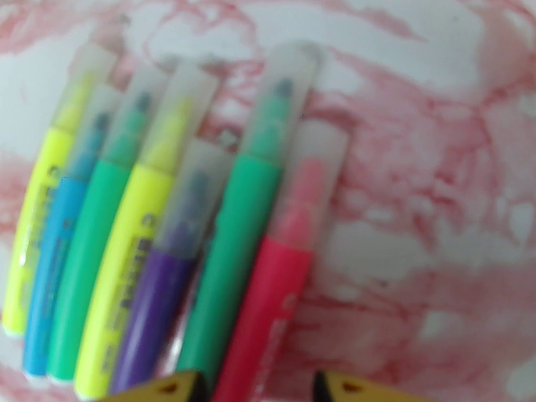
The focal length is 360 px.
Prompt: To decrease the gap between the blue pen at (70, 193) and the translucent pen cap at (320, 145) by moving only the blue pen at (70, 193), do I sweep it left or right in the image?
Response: Right

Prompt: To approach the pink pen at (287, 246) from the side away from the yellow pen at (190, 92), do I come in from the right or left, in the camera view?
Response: Right

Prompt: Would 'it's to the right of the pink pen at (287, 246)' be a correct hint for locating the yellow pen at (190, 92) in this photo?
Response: No

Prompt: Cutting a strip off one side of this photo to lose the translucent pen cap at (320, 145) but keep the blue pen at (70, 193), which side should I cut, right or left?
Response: Right

